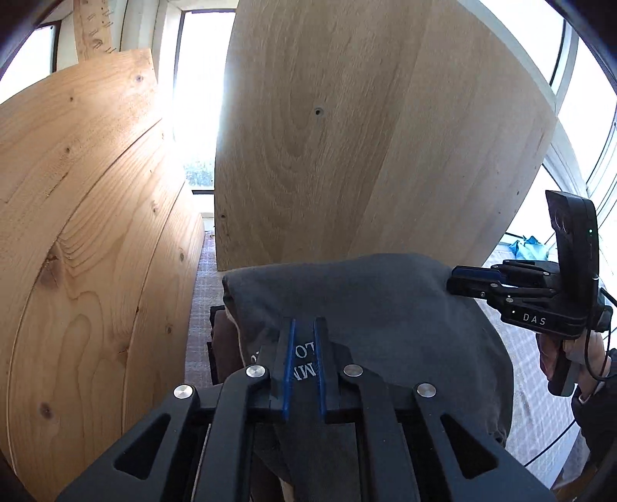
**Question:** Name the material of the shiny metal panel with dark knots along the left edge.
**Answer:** It's wood, not metal.

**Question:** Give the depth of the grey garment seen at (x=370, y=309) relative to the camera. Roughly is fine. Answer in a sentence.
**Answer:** Relative to the camera, the grey garment seen at (x=370, y=309) sits at a depth of 5 in.

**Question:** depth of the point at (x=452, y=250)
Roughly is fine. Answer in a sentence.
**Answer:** The image puts the point at (x=452, y=250) at a depth of 13 in.

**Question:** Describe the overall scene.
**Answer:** A black gripper reaches in from the bottom toward a dark grey piece of fabric, while a person's hand at the right holds another black gripper device against the fabric's edge. Light wooden panels stand at the left and behind the fabric, with bright windows beyond them.

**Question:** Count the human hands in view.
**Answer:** One.

